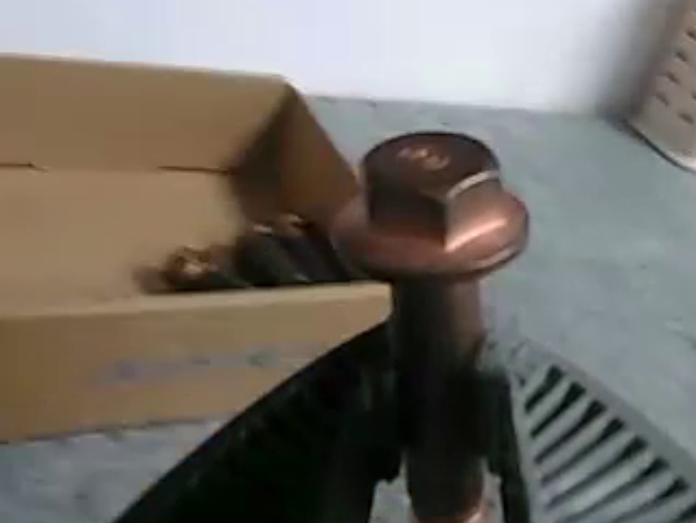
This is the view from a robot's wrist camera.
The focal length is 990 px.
the spot at 108,416 further from lens than the copper bolt at 441,331 yes
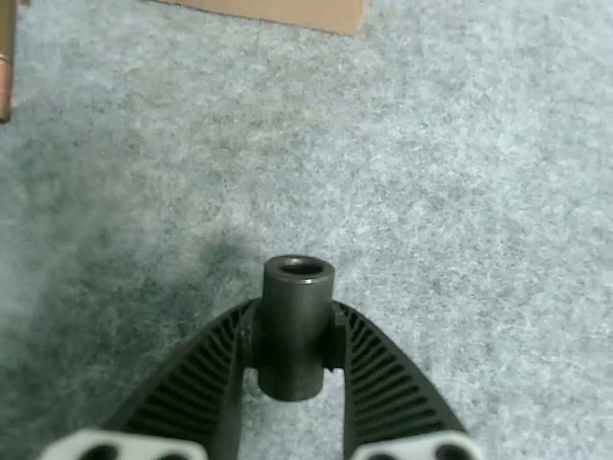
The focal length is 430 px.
the spot at 528,336 further from lens than the black cylindrical sleeve at 298,292 yes
